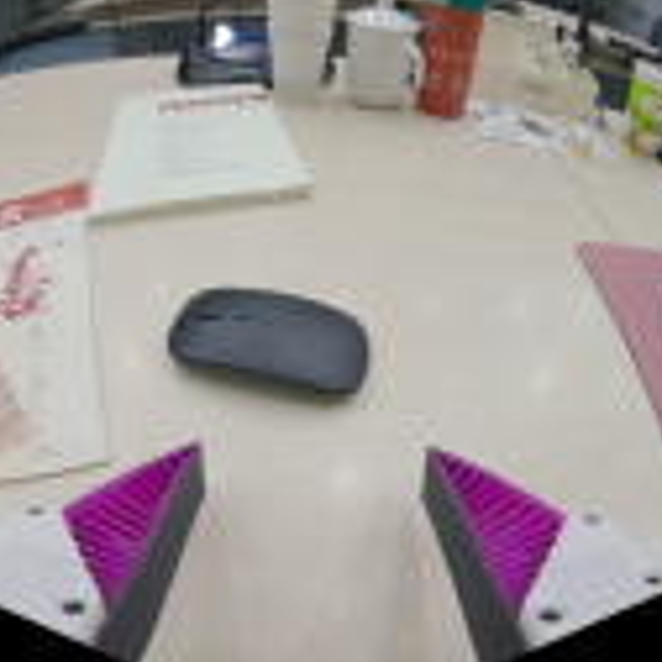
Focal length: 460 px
The distance from the camera to the spot at (233, 144) is 15.8 inches.
Along the camera's viewing axis, the spot at (281, 55) is 17.6 inches out.
Of the spot at (401, 559) and the spot at (170, 128), the one with the larger depth is the spot at (170, 128).
The spot at (97, 128) and the spot at (401, 559) sit about 20.2 inches from each other.
The distance of the spot at (233, 144) from the spot at (281, 55) is about 5.7 inches.
Relative to the camera, the spot at (270, 386) sits at a depth of 9.8 inches.
